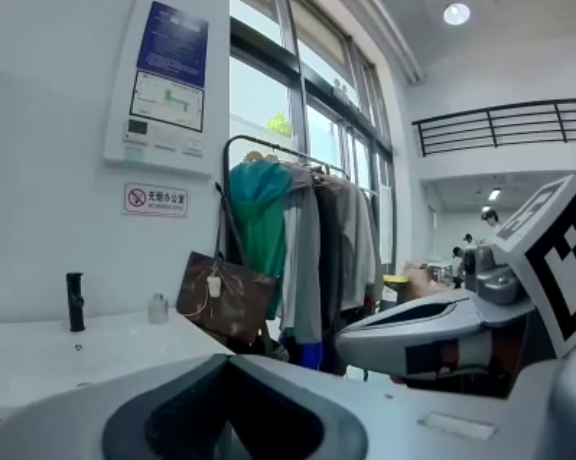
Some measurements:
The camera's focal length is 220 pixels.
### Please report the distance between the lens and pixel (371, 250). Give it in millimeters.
1174 millimeters.

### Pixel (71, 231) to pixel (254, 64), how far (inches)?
69.1 inches.

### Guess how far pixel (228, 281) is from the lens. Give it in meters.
0.762 meters.

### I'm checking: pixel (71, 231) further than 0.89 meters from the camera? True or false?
False.

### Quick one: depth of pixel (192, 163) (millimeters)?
764 millimeters.

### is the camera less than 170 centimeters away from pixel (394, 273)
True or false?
False.

